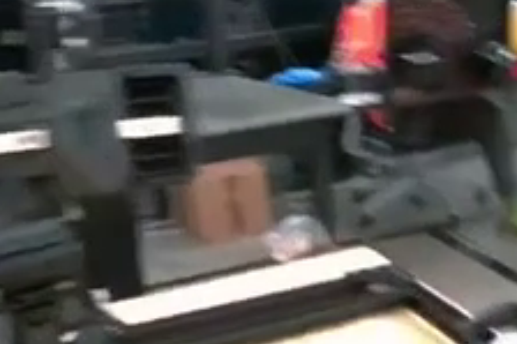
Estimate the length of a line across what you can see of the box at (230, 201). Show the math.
True span ~ 42.9 cm
Opposite edges: (177, 208), (269, 196)
Span in the image = sqrt((269 - 177)**2 + (208 - 196)**2) = 93 px
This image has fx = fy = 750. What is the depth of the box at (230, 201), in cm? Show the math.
Distance from the camera = focal length * true span / span in the image = 750 * 42.9 / 93 = 346.0 cm
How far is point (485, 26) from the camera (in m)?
2.459
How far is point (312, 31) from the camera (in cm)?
371.6
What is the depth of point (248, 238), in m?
3.462
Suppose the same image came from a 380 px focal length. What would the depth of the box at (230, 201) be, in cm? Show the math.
Distance from the camera = focal length * true span / span in the image = 380 * 42.9 / 93 = 175.3 cm
